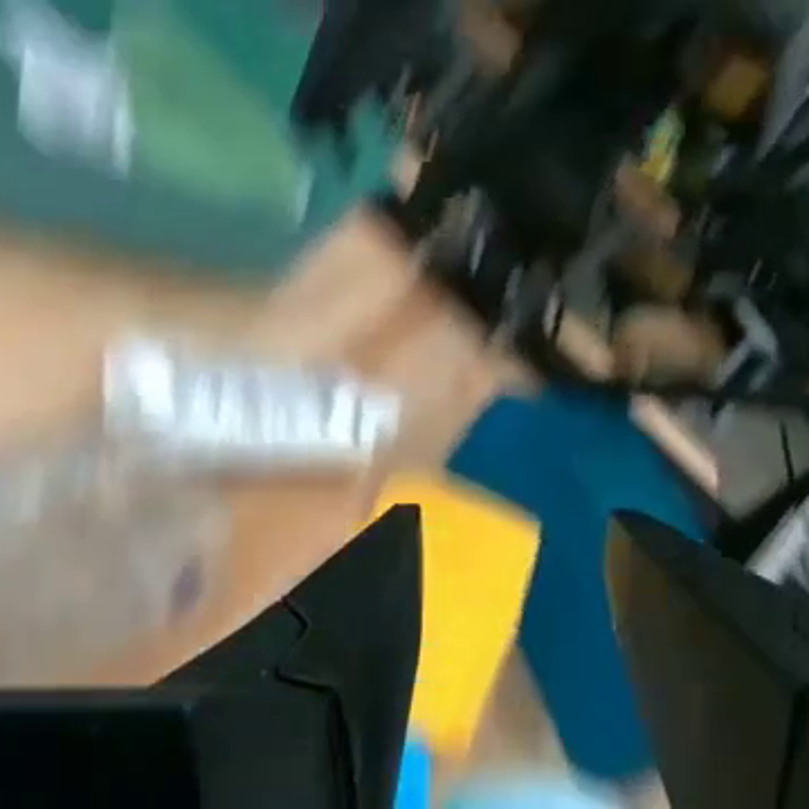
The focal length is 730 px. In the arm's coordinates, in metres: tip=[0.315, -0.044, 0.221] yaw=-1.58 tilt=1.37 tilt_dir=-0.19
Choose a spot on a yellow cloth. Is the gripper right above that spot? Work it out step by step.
Yellow cloth: at (479, 531)
Spot straight below the gripper: below the image
Error right in the image ≈ 0.143 m
Error up in the image ≈ 0.224 m
Image right, in the arm's axes = (cos(yaw), sin(yaw)) = (cos(-1.58), sin(-1.58)) = (-0.009, -1.000)
Image up, in the arm's axes = (-sin(yaw), cos(yaw)) = (1.000, -0.009)
Move = error right · image right + error up · image up = 0.143 · (-0.009, -1.000) + 0.224 · (1.000, -0.009) = (0.223, -0.145) m
Target = tip + move = (0.315, -0.044) + (0.223, -0.145) = (0.538, -0.189) m
Distance to move = √(0.223² + (-0.145)²) = 0.266 m
Lined up (within 0.02 m)? 0.266 ≥ 0.02, so no
